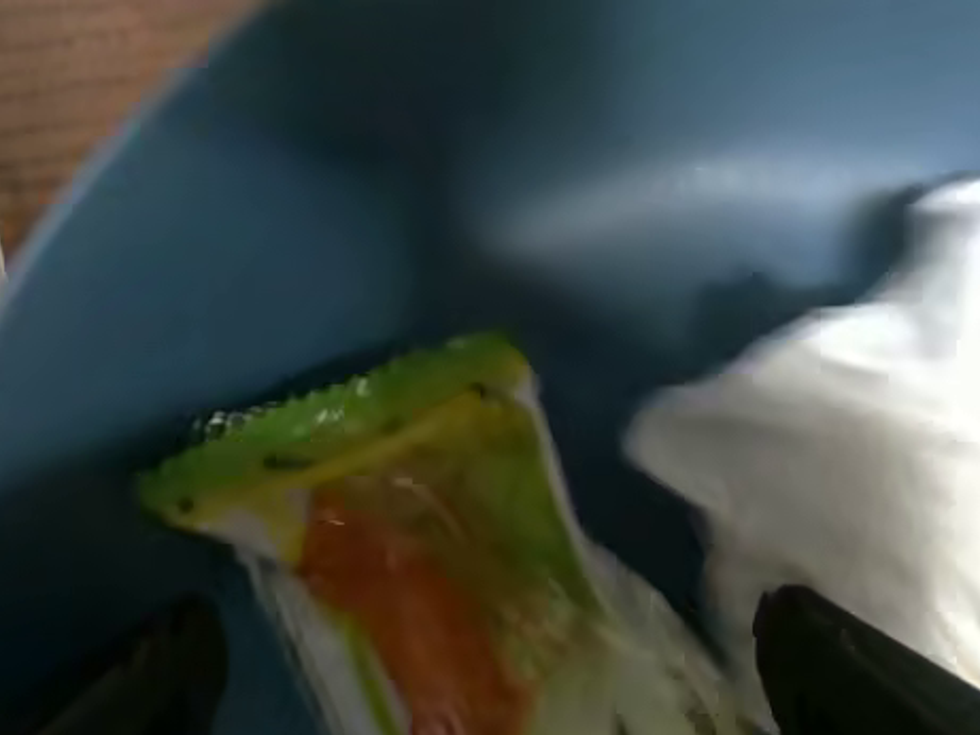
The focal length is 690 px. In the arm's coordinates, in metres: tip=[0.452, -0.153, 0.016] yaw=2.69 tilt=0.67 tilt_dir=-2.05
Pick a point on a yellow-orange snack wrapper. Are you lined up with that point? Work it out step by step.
Yellow-orange snack wrapper: at (417, 532)
Going straight down, the gripper lands at: (478, 627)
Offset right in the image ~ -0.008 m
Offset up in the image ~ 0.013 m
Image right, in the arm's axes = (cos(yaw), sin(yaw)) = (cos(2.69), sin(2.69)) = (-0.900, 0.436)
Image up, in the arm's axes = (-sin(yaw), cos(yaw)) = (-0.436, -0.900)
Move = offset right * image right + offset up * image up = -0.008 * (-0.900, 0.436) + 0.013 * (-0.436, -0.900) = (0.002, -0.015) m
Goal = tip + move = (0.452, -0.153) + (0.002, -0.015) = (0.454, -0.168) m
Distance to move = sqrt(0.002**2 + (-0.015)**2) = 0.015 m
Lined up (within 0.02 m)? 0.015 < 0.02, so yes
